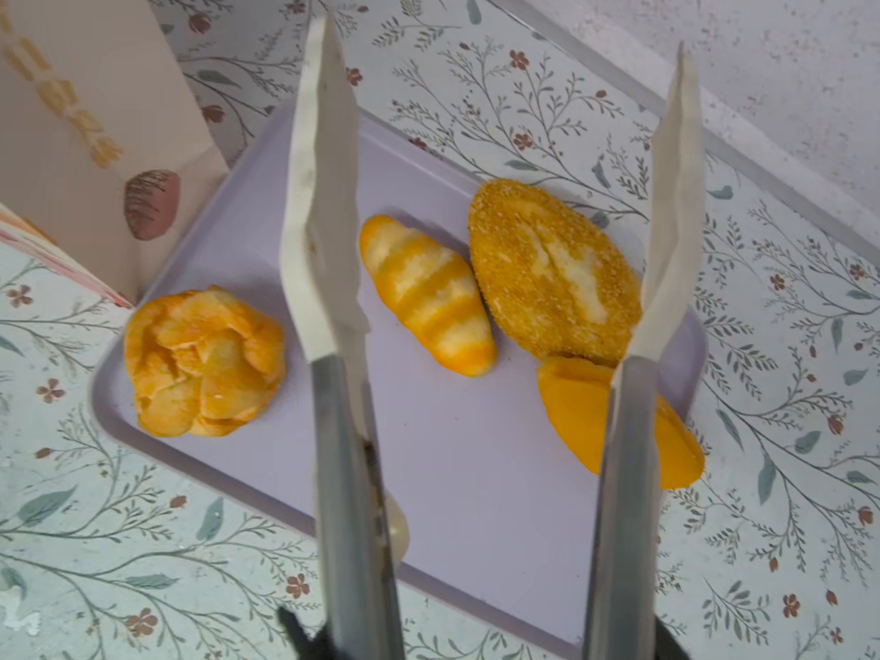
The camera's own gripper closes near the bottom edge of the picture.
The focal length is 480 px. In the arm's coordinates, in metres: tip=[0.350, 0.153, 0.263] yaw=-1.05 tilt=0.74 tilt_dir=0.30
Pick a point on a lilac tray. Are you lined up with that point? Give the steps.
Lilac tray: at (493, 490)
Spot straight below the gripper: (421, 538)
Offset right in the image ≈ 0.051 m
Offset up in the image ≈ 0.030 m
Image right, in the arm's axes = (cos(yaw), sin(yaw)) = (cos(-1.05), sin(-1.05)) = (0.498, -0.867)
Image up, in the arm's axes = (-sin(yaw), cos(yaw)) = (0.867, 0.498)
Move = offset right · image right + offset up · image up = 0.051 · (0.498, -0.867) + 0.030 · (0.867, 0.498) = (0.051, -0.029) m
Goal = tip + move = (0.350, 0.153) + (0.051, -0.029) = (0.401, 0.124) m
Length of the move = √(0.051² + (-0.029)²) = 0.059 m
Lined up (within 0.02 m)? 0.059 ≥ 0.02, so no
